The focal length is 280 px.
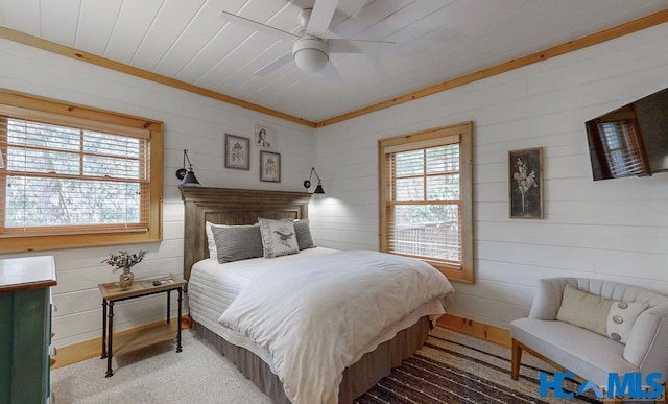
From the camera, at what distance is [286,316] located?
5.42 feet

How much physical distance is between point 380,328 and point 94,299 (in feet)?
8.35

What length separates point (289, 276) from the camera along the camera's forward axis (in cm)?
206

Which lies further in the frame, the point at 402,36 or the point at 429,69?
the point at 429,69

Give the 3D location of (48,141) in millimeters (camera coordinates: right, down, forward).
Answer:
(-2402, -509, 2387)

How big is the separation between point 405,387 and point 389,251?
1.73m

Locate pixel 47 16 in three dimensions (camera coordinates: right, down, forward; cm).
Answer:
(-206, -134, 204)

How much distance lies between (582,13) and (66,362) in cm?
471

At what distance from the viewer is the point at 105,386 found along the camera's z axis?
201 centimetres

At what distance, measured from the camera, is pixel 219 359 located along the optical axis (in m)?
2.38

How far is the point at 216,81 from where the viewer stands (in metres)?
3.10

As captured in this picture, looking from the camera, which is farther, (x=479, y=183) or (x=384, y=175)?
(x=384, y=175)

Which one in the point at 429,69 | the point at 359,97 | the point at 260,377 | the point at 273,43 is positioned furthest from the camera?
the point at 359,97

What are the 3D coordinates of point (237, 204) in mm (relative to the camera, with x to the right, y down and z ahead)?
(-1190, 26, 3496)

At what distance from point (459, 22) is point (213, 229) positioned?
9.46ft

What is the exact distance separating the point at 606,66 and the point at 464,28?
118 centimetres

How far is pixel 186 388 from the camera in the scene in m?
2.00

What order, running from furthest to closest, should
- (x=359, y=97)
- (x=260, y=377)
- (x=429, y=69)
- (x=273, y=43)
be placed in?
(x=359, y=97)
(x=429, y=69)
(x=273, y=43)
(x=260, y=377)

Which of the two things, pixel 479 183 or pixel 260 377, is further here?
pixel 479 183

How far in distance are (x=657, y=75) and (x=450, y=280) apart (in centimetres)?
230

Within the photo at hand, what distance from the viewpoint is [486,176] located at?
9.36ft

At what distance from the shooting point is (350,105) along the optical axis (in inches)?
151

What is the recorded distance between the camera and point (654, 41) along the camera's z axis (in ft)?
6.75
